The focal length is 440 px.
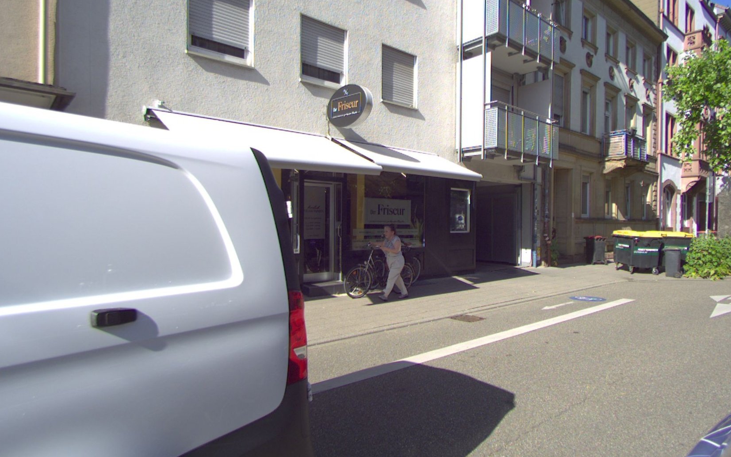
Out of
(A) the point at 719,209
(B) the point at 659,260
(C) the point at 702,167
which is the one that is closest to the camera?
(B) the point at 659,260

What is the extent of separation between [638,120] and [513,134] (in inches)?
527

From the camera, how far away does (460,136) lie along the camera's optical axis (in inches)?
470

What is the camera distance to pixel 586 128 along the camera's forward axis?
1814cm

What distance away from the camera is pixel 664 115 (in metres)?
23.0

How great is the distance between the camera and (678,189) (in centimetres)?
2519

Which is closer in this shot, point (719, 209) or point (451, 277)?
point (451, 277)

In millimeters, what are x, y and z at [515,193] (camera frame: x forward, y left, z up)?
(15155, -5245, 1151)

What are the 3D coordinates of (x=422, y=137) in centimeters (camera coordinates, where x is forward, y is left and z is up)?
(1119, -151, 225)

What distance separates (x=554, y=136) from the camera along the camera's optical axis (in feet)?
42.2

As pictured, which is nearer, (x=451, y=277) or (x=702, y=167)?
(x=451, y=277)

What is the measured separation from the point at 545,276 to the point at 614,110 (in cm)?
1123

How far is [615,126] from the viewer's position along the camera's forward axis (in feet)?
63.9

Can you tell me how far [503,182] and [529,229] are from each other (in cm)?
194

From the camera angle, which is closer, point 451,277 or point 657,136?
point 451,277

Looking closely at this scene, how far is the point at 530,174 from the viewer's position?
48.1 feet

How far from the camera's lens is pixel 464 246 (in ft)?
40.5

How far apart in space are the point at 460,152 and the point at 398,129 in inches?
87.4

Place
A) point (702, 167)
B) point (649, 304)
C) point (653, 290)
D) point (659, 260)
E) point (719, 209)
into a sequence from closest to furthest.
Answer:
1. point (649, 304)
2. point (653, 290)
3. point (659, 260)
4. point (702, 167)
5. point (719, 209)

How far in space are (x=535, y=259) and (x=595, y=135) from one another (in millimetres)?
6495

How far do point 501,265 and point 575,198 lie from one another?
4511 millimetres

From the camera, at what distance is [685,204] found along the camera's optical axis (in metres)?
25.8

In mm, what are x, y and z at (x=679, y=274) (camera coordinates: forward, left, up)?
(13735, -9844, -1388)
